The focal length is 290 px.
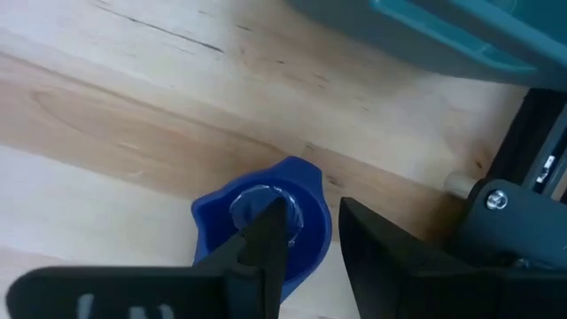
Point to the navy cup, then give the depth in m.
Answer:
(310,225), 0.112 m

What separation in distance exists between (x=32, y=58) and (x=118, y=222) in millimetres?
73

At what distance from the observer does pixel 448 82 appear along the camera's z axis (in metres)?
0.142

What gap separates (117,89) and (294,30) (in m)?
0.078

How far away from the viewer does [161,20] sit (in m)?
0.115

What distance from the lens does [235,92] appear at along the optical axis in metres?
0.126

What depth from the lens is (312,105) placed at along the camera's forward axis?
133 millimetres

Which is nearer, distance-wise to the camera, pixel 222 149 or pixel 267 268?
pixel 267 268

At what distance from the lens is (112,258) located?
131 millimetres

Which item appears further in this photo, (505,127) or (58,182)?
(505,127)

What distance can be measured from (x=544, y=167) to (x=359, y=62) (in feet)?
0.322

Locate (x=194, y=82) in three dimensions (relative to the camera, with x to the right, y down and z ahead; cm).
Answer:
(-4.0, -3.4, 12.2)

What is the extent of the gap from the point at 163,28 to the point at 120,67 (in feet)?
0.077

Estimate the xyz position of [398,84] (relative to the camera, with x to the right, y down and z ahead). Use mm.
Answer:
(53, -37, 138)

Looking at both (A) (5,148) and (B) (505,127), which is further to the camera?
(B) (505,127)

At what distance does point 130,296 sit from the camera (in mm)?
34

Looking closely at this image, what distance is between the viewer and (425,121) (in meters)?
0.145

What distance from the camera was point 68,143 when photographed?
0.389 feet
